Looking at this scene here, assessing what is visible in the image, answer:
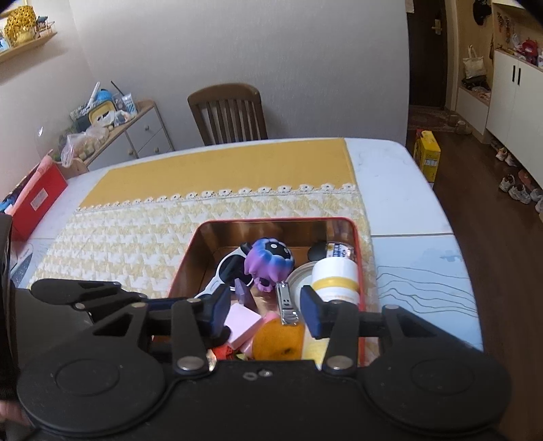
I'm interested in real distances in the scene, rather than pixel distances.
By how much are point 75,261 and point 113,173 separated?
0.334 meters

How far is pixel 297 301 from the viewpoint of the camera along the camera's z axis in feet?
0.784

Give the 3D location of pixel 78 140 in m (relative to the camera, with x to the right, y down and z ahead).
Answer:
(-0.707, -0.343, 0.716)

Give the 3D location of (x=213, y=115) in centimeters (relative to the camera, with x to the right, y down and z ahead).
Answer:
(-26.1, -58.2, 115.9)

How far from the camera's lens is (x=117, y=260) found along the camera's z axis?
37.8 centimetres

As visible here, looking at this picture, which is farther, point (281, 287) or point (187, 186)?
point (187, 186)

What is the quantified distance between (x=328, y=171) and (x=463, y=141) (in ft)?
7.289

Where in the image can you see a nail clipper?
[286, 305]

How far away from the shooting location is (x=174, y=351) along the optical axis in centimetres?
5.9

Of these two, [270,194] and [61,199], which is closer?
[270,194]

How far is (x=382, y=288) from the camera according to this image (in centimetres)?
26.2

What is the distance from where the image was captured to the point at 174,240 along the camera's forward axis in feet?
1.251

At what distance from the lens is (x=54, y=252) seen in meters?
0.443

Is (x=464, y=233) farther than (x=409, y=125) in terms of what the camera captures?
No

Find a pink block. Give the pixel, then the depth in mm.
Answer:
[242,322], 231 mm

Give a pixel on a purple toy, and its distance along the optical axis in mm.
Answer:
(267, 268), 249 mm

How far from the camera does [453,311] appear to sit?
218 millimetres

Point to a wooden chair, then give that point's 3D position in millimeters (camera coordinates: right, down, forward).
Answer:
(230, 114), at (-169, -563, 1111)

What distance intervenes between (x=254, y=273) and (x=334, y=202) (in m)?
0.184

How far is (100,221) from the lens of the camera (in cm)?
47.5

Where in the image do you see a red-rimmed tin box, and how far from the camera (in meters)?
(187, 259), 0.269 meters

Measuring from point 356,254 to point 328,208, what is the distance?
143mm

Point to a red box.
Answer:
(37, 200)
